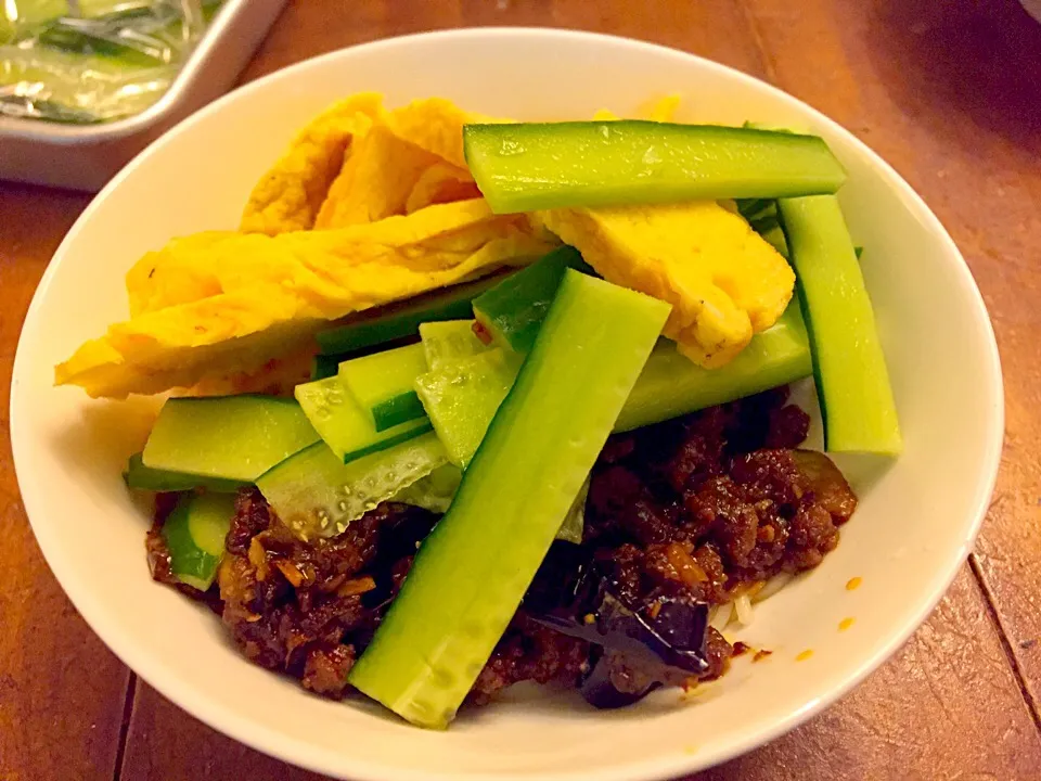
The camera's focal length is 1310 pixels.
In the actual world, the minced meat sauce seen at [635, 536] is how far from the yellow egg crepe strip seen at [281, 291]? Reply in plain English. The straight-line distance between the minced meat sauce seen at [635, 536] and the yellow egg crepe strip seen at [281, 291] is 70 mm.
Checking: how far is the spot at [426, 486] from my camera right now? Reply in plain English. Relative to the camera, the spot at [426, 486] sits at a depth of 212 mm.
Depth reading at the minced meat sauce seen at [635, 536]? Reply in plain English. From where the picture was taken, the minced meat sauce seen at [635, 536] is about 217 mm away.
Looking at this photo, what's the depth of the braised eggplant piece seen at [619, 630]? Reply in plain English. The depth of the braised eggplant piece seen at [619, 630] is 199 mm.
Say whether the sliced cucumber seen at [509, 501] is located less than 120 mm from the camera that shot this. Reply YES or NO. NO.
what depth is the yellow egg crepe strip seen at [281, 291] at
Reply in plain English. The yellow egg crepe strip seen at [281, 291] sits 212 mm from the camera.
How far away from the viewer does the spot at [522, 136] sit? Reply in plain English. The spot at [522, 136] lies at roughly 213 mm from the camera.
